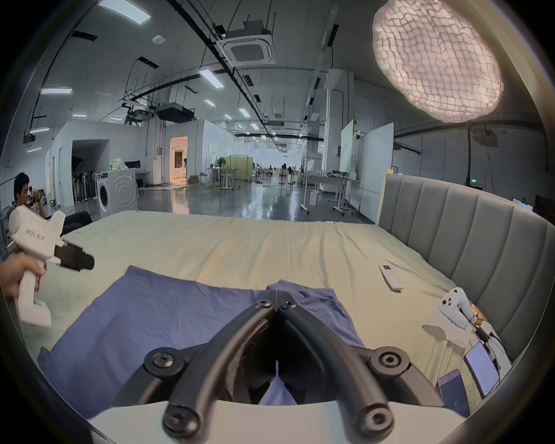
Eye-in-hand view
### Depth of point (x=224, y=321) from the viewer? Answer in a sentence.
The range from the camera to point (x=224, y=321) is 29 cm.

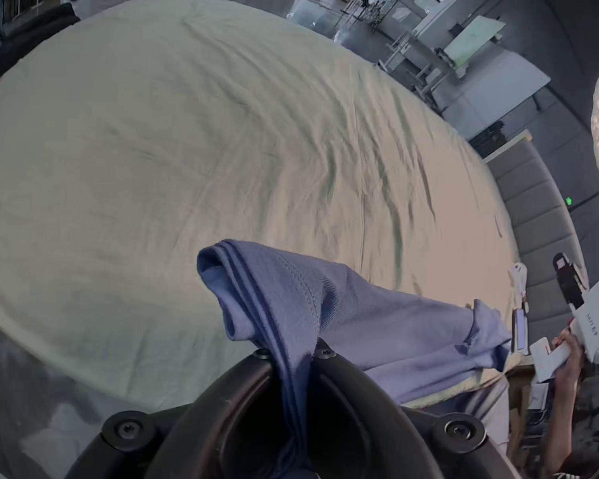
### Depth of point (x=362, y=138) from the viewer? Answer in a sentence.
The range from the camera to point (x=362, y=138) is 38 cm.

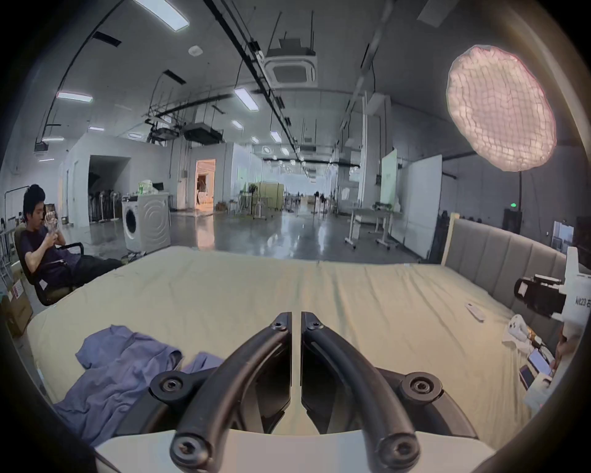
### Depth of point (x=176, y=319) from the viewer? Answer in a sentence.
The range from the camera to point (x=176, y=319) is 41 cm.

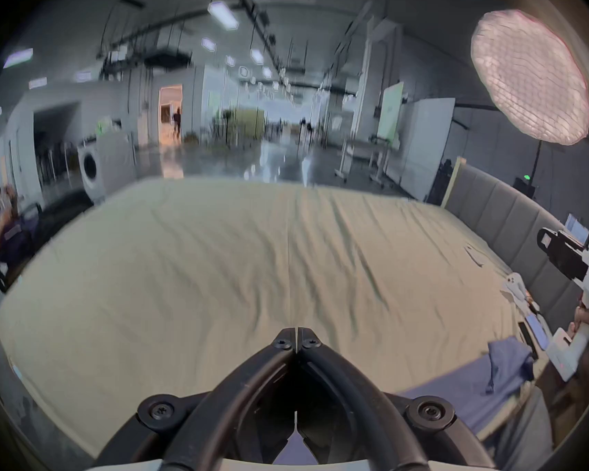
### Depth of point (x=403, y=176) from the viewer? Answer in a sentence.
The range from the camera to point (x=403, y=176) is 325 cm.

